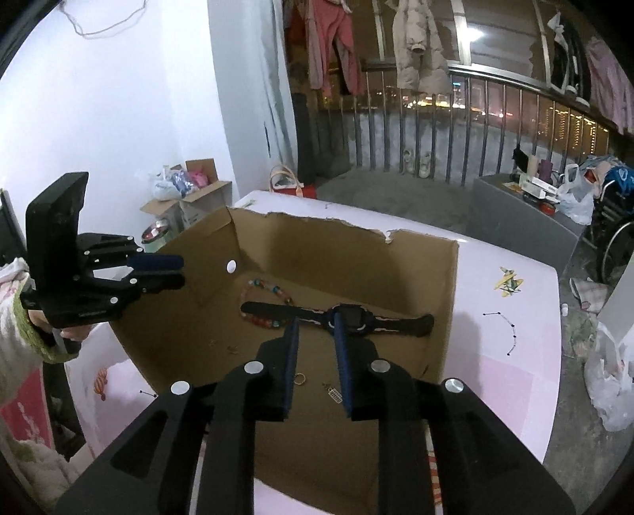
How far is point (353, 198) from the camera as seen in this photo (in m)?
1.771

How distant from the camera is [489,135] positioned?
1.401 metres

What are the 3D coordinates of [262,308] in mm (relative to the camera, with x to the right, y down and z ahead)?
(-68, 59, 310)

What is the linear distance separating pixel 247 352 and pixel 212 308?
9.8cm

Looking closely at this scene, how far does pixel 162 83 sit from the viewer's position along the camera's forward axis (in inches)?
41.54

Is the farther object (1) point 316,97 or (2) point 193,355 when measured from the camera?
(1) point 316,97

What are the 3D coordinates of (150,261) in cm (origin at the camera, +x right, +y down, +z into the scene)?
(-16.1, -0.2, 19.9)

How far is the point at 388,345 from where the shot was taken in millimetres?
255

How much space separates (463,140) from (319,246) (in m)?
2.061

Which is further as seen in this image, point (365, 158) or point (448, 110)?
point (365, 158)

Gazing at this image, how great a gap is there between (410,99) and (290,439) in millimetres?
2305

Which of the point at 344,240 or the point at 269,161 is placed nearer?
the point at 344,240

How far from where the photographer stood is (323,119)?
218.0cm

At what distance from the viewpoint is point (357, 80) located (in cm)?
157.1

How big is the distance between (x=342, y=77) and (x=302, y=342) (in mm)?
2129

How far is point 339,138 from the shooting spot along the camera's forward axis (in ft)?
7.414

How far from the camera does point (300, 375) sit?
238 millimetres
